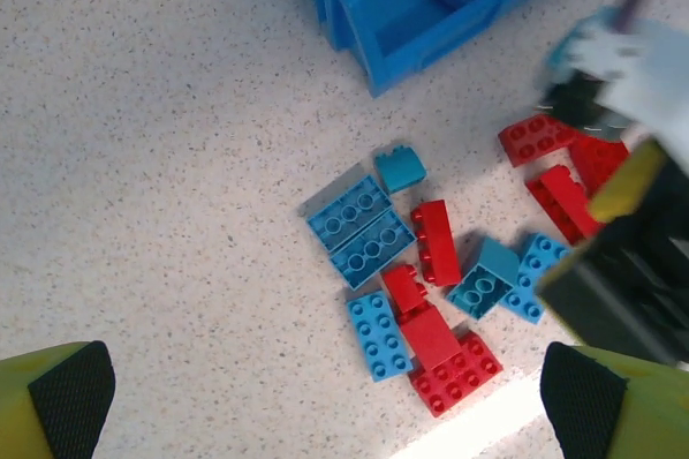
Looking from the bottom of the picture upward, is the red lego at pixel (441,271) seen earlier than the light blue brick at pixel (364,202)? Answer in JSON.
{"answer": "yes"}
Would you disagree or agree with calling it a mistake to say the red lego at pixel (441,271) is left of the gripper from the camera's view? Answer in JSON.
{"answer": "agree"}
